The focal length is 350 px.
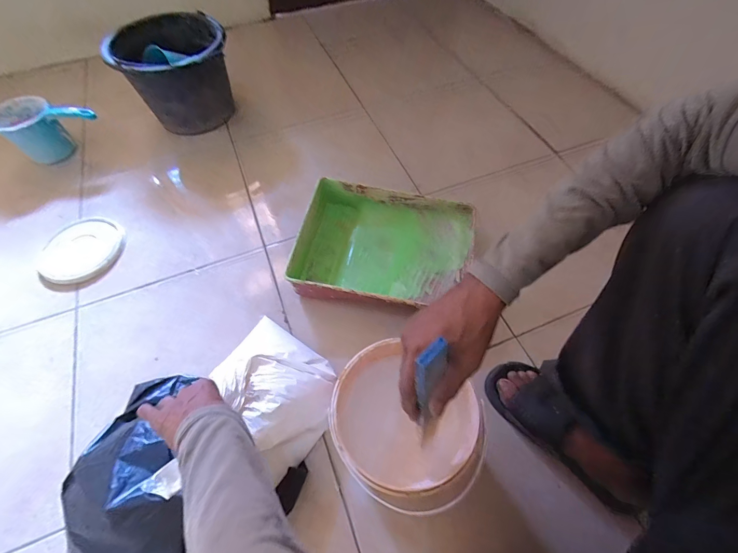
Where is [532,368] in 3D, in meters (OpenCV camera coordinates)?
(0.293, 0.165, 0.620)

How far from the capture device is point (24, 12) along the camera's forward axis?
4.929 feet

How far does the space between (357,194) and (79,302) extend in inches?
25.14

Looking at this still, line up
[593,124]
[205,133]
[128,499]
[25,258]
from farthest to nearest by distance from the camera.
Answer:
[593,124] → [205,133] → [25,258] → [128,499]

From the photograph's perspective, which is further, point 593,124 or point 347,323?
point 593,124

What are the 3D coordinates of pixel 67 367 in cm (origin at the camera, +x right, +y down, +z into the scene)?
(-57.8, 17.5, 66.3)

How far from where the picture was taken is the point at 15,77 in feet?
4.398

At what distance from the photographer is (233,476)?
0.960 feet

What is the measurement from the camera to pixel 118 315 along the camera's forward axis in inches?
28.14

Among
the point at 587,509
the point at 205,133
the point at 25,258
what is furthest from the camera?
the point at 205,133

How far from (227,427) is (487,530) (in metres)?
0.418

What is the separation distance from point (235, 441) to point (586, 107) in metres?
1.457

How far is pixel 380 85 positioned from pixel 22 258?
3.942 feet

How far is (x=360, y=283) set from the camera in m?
0.713

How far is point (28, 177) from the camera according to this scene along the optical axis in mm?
1037

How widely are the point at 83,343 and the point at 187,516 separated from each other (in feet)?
1.928

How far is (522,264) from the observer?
308 mm

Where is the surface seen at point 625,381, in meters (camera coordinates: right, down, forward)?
(0.313, 0.128, 0.422)

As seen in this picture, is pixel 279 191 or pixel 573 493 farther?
pixel 279 191

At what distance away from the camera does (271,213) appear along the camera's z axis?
849 millimetres

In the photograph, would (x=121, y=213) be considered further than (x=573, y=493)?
Yes

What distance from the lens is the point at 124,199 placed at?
0.888 metres

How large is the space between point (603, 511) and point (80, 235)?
1.167 m
